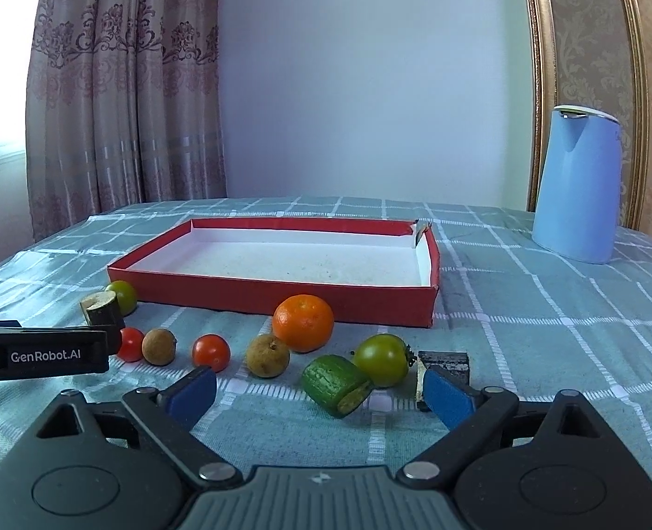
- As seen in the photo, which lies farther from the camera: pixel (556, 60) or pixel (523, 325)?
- Pixel (556, 60)
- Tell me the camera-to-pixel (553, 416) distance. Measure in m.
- About 0.067 m
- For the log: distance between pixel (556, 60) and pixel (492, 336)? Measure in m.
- About 1.005 m
